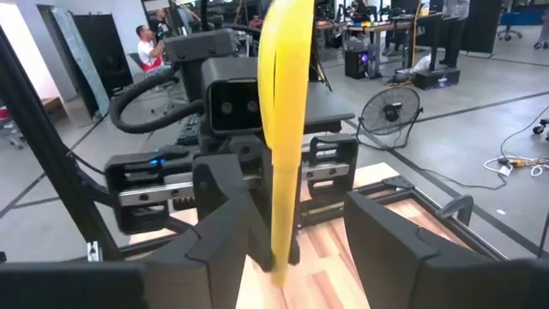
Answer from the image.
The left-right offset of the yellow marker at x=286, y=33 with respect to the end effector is 0.6 cm to the left.
